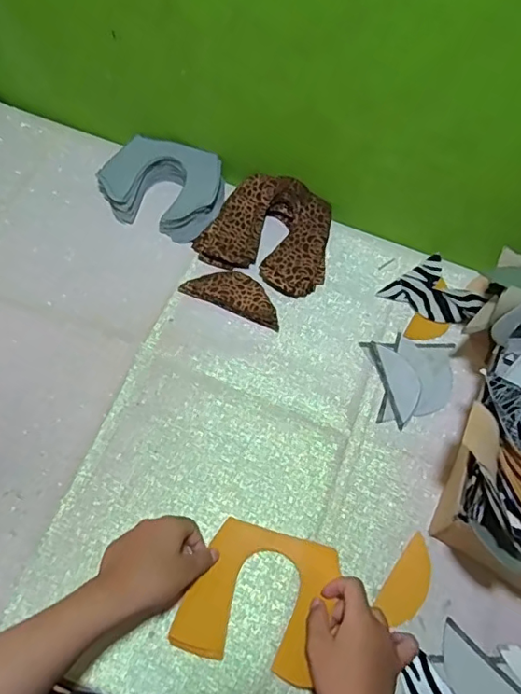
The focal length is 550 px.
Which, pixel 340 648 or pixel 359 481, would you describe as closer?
pixel 340 648

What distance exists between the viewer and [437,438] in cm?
61.0

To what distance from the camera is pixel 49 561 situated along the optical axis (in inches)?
21.17

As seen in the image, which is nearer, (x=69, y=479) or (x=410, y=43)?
(x=410, y=43)

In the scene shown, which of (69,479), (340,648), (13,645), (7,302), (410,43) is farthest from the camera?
(7,302)

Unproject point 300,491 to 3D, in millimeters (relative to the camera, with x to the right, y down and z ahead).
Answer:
(42, 154, 583)

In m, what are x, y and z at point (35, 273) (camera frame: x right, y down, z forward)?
(-0.280, -0.092, 0.681)

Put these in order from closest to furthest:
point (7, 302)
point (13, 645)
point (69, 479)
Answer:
point (13, 645), point (69, 479), point (7, 302)

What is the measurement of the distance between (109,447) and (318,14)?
482 millimetres

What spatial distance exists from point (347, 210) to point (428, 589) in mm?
462

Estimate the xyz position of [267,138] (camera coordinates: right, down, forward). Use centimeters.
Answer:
(0.9, -25.9, 67.8)

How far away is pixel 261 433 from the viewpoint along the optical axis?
607mm

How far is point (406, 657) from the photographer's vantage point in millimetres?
484

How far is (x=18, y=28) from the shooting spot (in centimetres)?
69.0

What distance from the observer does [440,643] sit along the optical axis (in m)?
0.525

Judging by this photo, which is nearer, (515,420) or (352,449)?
(515,420)

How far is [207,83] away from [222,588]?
54.9 cm

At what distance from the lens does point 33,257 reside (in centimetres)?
68.9

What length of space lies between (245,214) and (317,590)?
1.474 feet

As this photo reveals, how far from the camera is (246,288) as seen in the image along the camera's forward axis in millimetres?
667

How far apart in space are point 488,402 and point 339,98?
1.140 ft

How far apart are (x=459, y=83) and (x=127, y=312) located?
435mm

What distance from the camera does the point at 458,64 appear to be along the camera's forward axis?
19.94 inches
